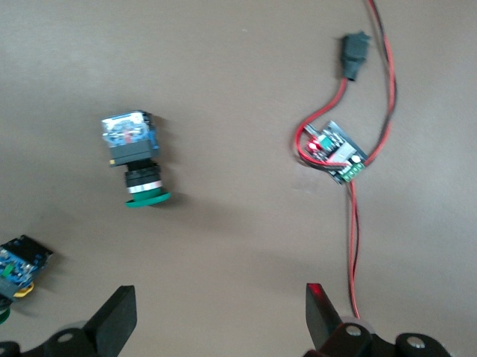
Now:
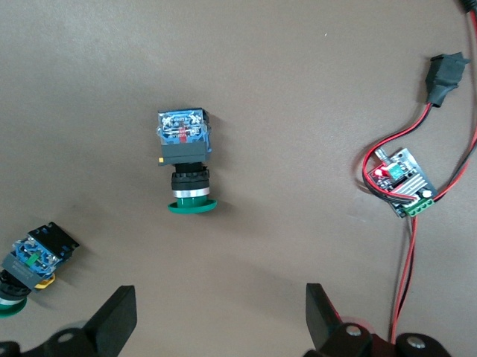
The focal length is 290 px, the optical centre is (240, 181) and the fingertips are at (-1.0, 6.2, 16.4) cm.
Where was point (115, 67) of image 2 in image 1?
[60, 84]
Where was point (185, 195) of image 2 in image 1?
[138, 190]
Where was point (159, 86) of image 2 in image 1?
[103, 96]
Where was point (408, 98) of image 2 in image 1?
[327, 76]
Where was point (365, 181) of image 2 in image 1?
[301, 156]
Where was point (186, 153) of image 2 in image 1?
[133, 152]
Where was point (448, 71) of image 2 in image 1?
[354, 48]
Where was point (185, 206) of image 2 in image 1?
[140, 199]
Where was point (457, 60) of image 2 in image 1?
[360, 38]
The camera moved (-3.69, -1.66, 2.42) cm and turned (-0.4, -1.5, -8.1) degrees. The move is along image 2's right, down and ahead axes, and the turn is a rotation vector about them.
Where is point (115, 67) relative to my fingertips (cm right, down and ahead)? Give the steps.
Match in image 1: (60, 84)
Lens distortion: small
Without the rotation = (60, 84) rotated by (0.4, 1.5, 8.1) degrees = (85, 60)
Shift in x = 85 - 115 = -30 px
Pixels from centre = 85 - 240 = -155 px
Depth = (focal length × move right - pixels from centre × move ahead) / shift = (290 × (-3.69) - (-155) × 2.42) / (-30) = (-1070.1 - (-375.1)) / (-30) = -695 / (-30) = 23.2 cm
Right of the camera ≈ -10.1 cm
Down from the camera ≈ -9.3 cm
Offset = (right, down, depth) - fingertips = (-10.1, -9.3, 23.2) - (-1.0, 6.2, 16.4) = (-9.1, -15.5, 6.8) cm
Between the fingers? no
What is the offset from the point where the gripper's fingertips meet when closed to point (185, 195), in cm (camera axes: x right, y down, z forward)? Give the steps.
Match in image 1: (138, 190)
Lens distortion: small
Without the rotation = (138, 190) rotated by (0.4, 1.5, 8.1) degrees = (146, 174)
Shift in x = 146 - 185 = -39 px
Pixels from centre = 146 - 240 = -94 px
Depth = (focal length × move right - pixels from centre × move ahead) / shift = (290 × (-3.69) - (-94) × 2.42) / (-39) = (-1070.1 - (-227.48)) / (-39) = -842.62 / (-39) = 21.6 cm
Right of the camera = (x - centre x) × depth / focal length = (185 - 240) × 21.6 / 290 = -4.1 cm
Down from the camera = (y - centre y) × depth / focal length = (195 - 181) × 21.6 / 290 = 1.0 cm
Offset = (right, down, depth) - fingertips = (-4.1, 1.0, 21.6) - (-1.0, 6.2, 16.4) = (-3.1, -5.2, 5.2) cm
Between the fingers? no
